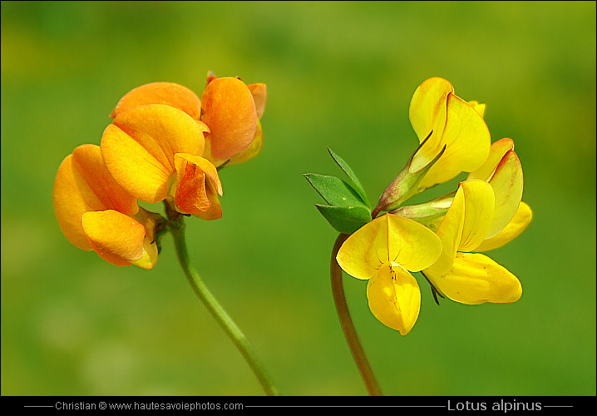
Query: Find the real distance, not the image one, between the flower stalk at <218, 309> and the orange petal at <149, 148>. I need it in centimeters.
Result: 2.1 cm.
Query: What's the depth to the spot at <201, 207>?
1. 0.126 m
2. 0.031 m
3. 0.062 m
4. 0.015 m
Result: 1
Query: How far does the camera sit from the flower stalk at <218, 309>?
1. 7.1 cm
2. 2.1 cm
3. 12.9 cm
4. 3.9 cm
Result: 3
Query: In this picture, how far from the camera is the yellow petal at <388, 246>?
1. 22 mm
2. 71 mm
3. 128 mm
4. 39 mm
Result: 3
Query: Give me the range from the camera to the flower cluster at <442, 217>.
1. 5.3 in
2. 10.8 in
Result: 1
